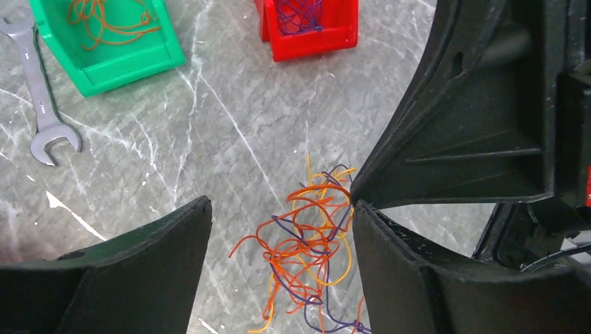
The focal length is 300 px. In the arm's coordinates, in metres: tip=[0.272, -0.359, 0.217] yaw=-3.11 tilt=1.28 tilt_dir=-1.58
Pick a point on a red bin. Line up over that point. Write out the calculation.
Red bin: pixel (335, 37)
Spot straight below the gripper: (263, 251)
Gap right in the picture ≈ 0.079 m
Gap up in the picture ≈ 0.270 m
Picture right, in the arm's axes = (cos(yaw), sin(yaw)) = (cos(-3.11), sin(-3.11)) = (-1.000, -0.032)
Picture up, in the arm's axes = (-sin(yaw), cos(yaw)) = (0.032, -1.000)
Move = gap right × picture right + gap up × picture up = 0.079 × (-1.000, -0.032) + 0.270 × (0.032, -1.000) = (-0.070, -0.273) m
Goal = tip + move = (0.272, -0.359) + (-0.070, -0.273) = (0.202, -0.632) m
Length of the move = √((-0.070)² + (-0.273)²) = 0.282 m
Lined up before the move (within 0.02 m)? 0.282 ≥ 0.02, so no
